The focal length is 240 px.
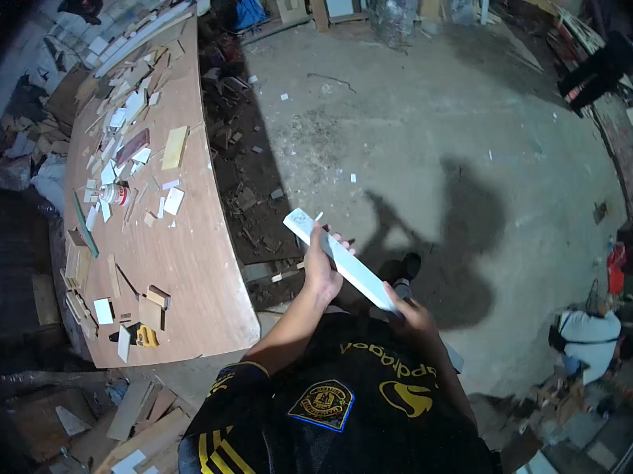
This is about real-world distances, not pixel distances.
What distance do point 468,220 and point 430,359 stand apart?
4.349 ft

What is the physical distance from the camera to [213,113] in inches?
62.20

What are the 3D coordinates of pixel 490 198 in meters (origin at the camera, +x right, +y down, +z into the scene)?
(1.212, -0.285, 1.376)

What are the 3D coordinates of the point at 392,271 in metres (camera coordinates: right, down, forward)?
(0.447, 0.203, 1.375)

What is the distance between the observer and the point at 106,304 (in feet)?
2.454

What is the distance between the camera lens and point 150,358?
28.62 inches

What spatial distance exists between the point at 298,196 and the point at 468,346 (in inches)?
60.16

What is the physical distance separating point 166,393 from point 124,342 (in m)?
1.071

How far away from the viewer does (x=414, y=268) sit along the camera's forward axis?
1.353m

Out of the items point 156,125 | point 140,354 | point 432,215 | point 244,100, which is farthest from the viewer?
point 244,100

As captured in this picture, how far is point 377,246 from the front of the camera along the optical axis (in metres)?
1.402

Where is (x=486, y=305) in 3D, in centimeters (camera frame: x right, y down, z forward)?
(116.1, 46.0, 132.0)

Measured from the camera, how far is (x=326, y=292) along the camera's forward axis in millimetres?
423

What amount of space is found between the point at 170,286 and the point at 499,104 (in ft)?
7.885

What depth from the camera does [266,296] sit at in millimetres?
1454

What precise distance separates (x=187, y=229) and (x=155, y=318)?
1.207ft

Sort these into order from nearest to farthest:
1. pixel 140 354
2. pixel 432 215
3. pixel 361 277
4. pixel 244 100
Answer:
pixel 361 277 < pixel 140 354 < pixel 432 215 < pixel 244 100

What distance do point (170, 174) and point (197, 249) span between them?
0.314m

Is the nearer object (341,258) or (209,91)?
(341,258)

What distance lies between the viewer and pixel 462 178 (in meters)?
1.399

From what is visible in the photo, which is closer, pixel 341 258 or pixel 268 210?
pixel 341 258

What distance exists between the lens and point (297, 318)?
1.345 feet
